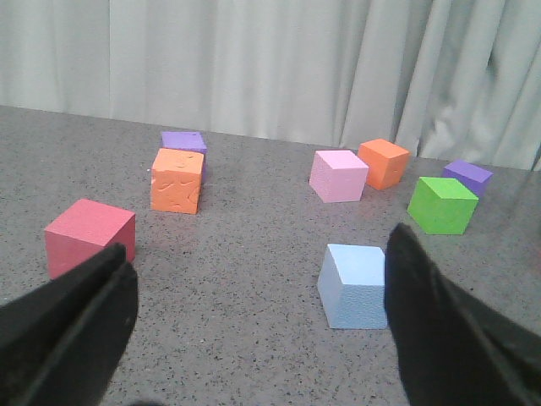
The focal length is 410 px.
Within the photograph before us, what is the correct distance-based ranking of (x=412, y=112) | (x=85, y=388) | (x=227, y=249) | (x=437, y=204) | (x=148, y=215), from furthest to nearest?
(x=412, y=112)
(x=437, y=204)
(x=148, y=215)
(x=227, y=249)
(x=85, y=388)

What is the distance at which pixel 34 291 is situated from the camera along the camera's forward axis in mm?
76

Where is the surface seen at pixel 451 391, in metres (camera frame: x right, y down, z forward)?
(0.034, 0.039, 0.080)

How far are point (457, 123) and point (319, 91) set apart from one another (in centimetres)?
28.4

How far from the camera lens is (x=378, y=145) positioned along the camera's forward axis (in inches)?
27.48

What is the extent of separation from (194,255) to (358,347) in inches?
7.96

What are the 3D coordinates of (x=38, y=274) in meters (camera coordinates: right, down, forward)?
(-0.232, 0.090, 0.417)

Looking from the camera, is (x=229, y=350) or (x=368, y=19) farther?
(x=368, y=19)

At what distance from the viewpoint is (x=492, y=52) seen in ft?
2.542

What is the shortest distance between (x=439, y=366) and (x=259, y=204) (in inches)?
20.27

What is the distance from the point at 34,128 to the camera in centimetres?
69.7

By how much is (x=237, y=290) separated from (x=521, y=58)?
0.681 meters

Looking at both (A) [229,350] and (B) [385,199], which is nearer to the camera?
(A) [229,350]

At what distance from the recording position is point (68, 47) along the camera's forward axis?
715mm

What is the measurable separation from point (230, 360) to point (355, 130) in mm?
553

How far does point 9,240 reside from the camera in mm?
453

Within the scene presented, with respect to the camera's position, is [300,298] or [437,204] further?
[437,204]

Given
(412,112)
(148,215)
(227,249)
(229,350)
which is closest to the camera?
(229,350)

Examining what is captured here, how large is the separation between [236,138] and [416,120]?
1.145 feet

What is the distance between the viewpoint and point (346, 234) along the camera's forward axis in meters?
0.561

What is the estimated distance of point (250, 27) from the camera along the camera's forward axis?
72.5 cm

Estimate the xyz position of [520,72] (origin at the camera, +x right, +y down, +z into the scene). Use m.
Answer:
(0.461, -0.207, 0.774)

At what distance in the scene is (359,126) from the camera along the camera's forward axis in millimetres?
804
